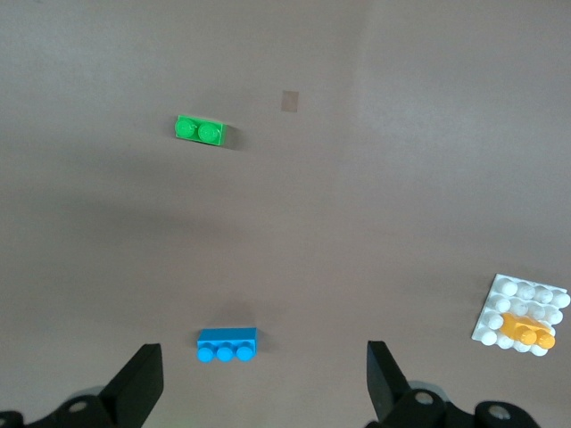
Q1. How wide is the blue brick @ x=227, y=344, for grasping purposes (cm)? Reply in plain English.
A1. From the image, the width of the blue brick @ x=227, y=344 is estimated at 5.5 cm.

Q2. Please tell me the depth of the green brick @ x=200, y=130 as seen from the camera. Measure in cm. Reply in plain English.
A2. Looking through the camera, the green brick @ x=200, y=130 is about 48.0 cm away.

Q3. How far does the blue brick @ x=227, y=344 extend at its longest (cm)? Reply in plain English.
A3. The estimated length of the blue brick @ x=227, y=344 is 10.0 cm.

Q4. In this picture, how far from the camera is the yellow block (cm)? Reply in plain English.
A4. The camera sees the yellow block at a depth of 56.4 cm.

